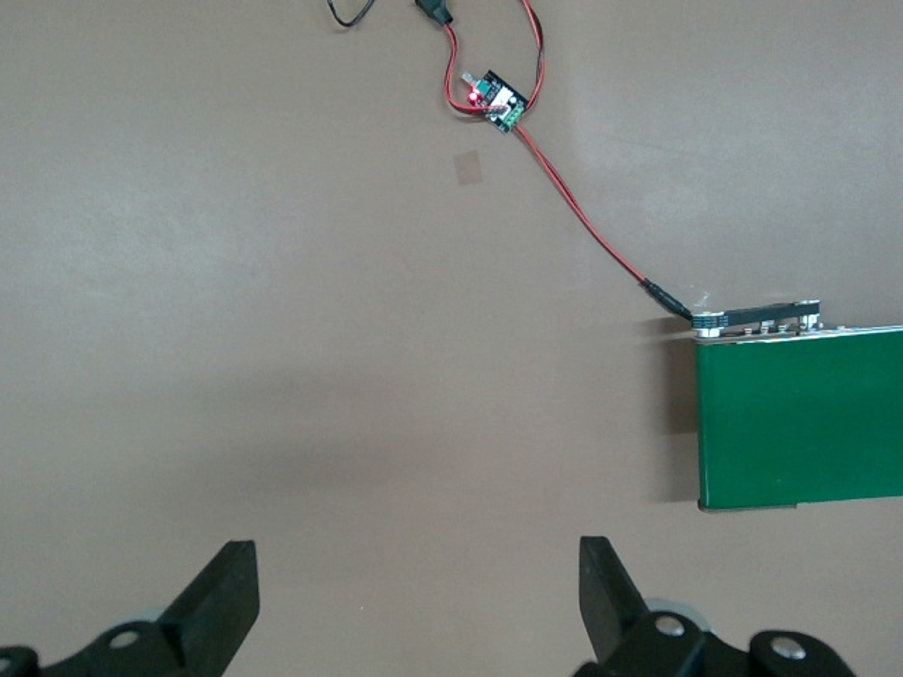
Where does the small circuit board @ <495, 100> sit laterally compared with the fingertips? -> I'd say 4.7 cm right.
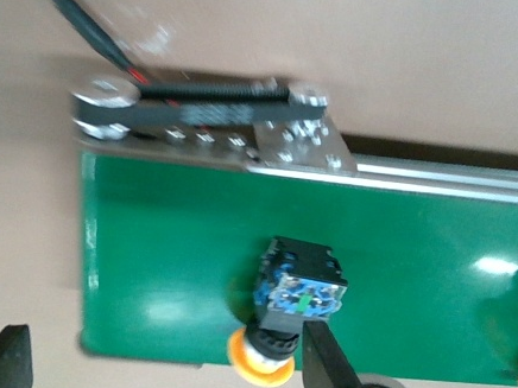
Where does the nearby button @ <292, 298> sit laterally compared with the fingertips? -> I'd say 5.8 cm right.
